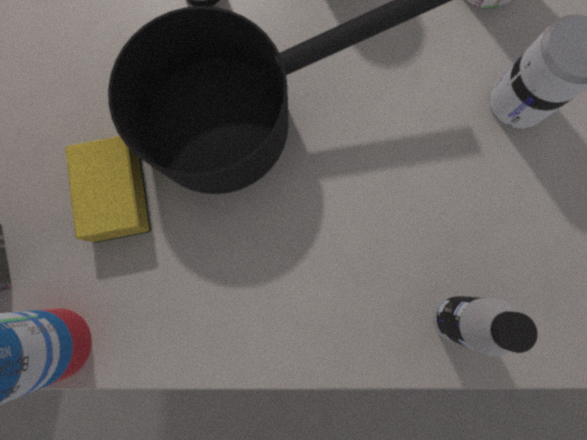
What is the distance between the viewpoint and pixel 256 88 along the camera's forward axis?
0.518 m

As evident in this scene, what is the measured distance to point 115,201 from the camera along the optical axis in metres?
0.465

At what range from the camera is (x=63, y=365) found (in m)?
0.435

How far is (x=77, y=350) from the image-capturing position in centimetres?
45.6

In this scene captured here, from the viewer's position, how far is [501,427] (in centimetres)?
131.0

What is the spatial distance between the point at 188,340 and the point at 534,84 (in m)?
0.431

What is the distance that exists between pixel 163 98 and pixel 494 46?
1.281 feet

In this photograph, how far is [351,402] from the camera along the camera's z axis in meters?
1.332

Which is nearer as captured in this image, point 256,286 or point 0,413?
point 256,286

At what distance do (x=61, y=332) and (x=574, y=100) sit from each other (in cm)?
60.1

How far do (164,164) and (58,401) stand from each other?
1.184m

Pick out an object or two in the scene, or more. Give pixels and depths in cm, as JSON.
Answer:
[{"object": "sponge", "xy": [106, 190], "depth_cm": 46.7}, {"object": "can", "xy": [553, 71], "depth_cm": 39.1}, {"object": "bottle", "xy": [484, 325], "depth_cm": 35.9}, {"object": "pot", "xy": [226, 88], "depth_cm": 51.9}]

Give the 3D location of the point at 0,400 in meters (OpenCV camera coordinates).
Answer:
(-0.232, 0.143, 0.359)

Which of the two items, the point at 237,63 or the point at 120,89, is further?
the point at 237,63

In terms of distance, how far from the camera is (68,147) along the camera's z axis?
1.559 ft

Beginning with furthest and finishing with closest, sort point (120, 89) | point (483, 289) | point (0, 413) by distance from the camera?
1. point (0, 413)
2. point (483, 289)
3. point (120, 89)

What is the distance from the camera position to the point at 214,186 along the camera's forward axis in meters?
0.465

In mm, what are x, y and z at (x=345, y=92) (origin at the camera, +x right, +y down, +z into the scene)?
(60, -148, 518)
